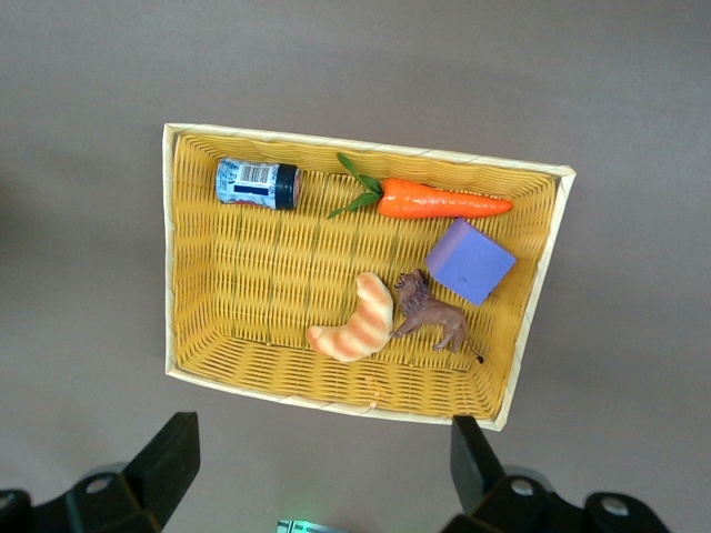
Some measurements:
Up/down to aim the fingers at the yellow basket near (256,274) (camera frame) ... Up
the yellow basket side relative to gripper (left/right) ... Left
the yellow basket offset from the fingertips along pointing direction ... 0.35 m
